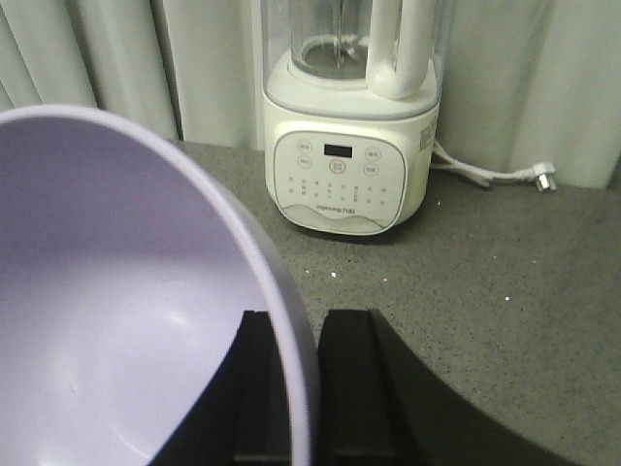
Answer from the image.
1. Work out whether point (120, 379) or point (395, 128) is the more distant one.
Point (395, 128)
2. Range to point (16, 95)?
79.8 cm
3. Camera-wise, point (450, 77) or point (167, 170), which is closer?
Point (167, 170)
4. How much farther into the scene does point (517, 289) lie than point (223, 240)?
39.6 cm
